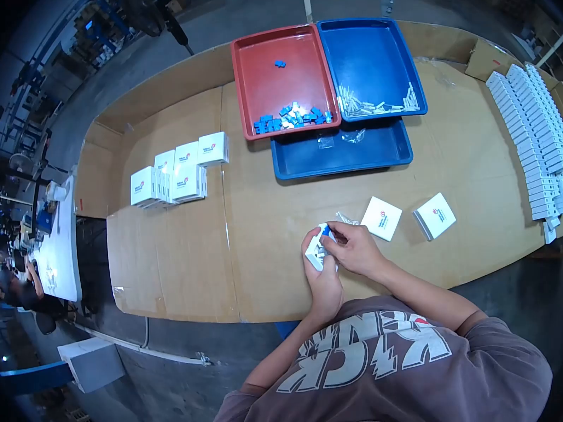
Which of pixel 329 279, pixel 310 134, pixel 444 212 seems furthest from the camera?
pixel 310 134

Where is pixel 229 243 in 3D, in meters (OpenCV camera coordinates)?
(-0.138, 0.087, 0.566)

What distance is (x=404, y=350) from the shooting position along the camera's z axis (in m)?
0.205

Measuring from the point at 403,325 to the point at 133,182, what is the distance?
68.9 cm

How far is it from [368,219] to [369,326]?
268mm

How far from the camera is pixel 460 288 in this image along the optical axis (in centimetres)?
41.5

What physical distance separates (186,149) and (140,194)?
197mm

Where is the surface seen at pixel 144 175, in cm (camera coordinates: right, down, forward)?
(-35.9, -9.4, 48.3)

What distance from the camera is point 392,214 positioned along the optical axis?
1.579 feet

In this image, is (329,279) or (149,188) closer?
(329,279)

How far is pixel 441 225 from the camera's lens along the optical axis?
422mm

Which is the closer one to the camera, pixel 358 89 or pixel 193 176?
pixel 358 89

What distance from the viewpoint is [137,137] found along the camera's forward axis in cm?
69.0

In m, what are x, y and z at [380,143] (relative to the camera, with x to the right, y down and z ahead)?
(0.259, -0.179, 0.514)

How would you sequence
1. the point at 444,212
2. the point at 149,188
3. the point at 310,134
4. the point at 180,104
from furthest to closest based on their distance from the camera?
the point at 180,104, the point at 310,134, the point at 149,188, the point at 444,212

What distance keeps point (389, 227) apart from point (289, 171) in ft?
0.935

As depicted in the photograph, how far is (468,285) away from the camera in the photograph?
410 millimetres

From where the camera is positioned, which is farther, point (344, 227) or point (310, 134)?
point (310, 134)

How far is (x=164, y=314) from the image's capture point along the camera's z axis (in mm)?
570

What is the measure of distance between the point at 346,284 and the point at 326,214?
176 mm

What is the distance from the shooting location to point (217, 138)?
578mm

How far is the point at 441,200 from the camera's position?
42.9 cm

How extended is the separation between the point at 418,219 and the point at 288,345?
1.354 feet
